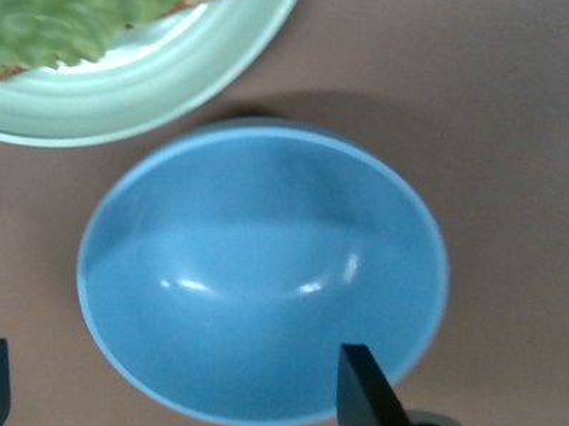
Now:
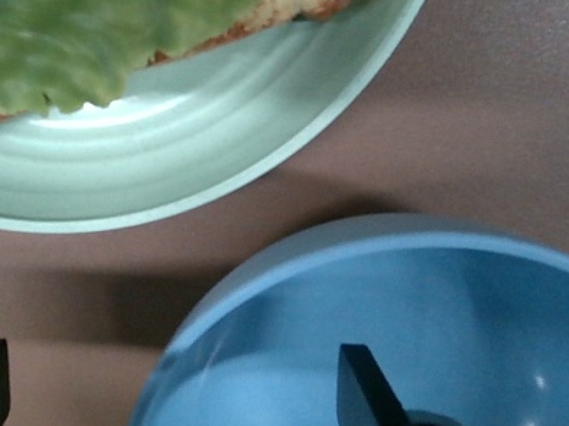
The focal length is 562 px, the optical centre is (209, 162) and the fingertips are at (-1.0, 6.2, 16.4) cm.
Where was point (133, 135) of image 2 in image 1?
[117, 76]
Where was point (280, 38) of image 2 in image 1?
[217, 3]
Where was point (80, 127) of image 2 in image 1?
[79, 72]
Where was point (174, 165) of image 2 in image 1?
[146, 96]
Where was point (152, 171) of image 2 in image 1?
[131, 101]
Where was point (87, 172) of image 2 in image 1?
[86, 103]
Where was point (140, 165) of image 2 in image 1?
[122, 97]
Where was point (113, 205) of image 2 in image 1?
[105, 126]
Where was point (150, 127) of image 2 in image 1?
[129, 70]
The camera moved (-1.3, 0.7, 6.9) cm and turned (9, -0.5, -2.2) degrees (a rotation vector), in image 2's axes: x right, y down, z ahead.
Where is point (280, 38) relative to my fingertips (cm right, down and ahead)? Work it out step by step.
In image 1: (217, 3)
Lens distortion: small
Without the rotation = (217, 3) rotated by (-9, 0.5, 2.2) degrees = (226, 95)
Disparity in y = 95 − 38 = 57 px
Pixels from centre = 95 − 162 = -67 px
Depth = (focal length × move down − pixels from centre × move ahead) ÷ disparity = (562 × 0.7 − (-67) × 6.9) ÷ 57 = (393.4 − (-462.3)) ÷ 57 = 855.7 ÷ 57 = 15.0 cm
Right of the camera = (x − centre x) × depth ÷ focal length = (280 − 209) × 15.0 ÷ 562 = 1.9 cm
Down from the camera = (y − centre y) × depth ÷ focal length = (38 − 162) × 15.0 ÷ 562 = -3.3 cm
From the fingertips = (right, down, depth) − fingertips = (1.9, -3.3, 15.0) − (-1.0, 6.2, 16.4) = (2.9, -9.5, -1.4) cm
Is that point where the fingertips would close? no
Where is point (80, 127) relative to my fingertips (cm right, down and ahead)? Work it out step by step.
In image 1: (79, 72)
Lens distortion: small
Without the rotation = (79, 72) rotated by (-9, 0.5, 2.2) degrees = (88, 156)
Disparity in y = 156 − 127 = 29 px
Pixels from centre = 156 − 162 = -6 px
Depth = (focal length × move down − pixels from centre × move ahead) ÷ disparity = (562 × 0.7 − (-6) × 6.9) ÷ 29 = (393.4 − (-41.4)) ÷ 29 = 434.8 ÷ 29 = 15.0 cm
Right of the camera = (x − centre x) × depth ÷ focal length = (80 − 209) × 15.0 ÷ 562 = -3.4 cm
Down from the camera = (y − centre y) × depth ÷ focal length = (127 − 162) × 15.0 ÷ 562 = -0.9 cm
From the fingertips = (right, down, depth) − fingertips = (-3.4, -0.9, 15.0) − (-1.0, 6.2, 16.4) = (-2.4, -7.1, -1.4) cm
Is that point where the fingertips would close? no
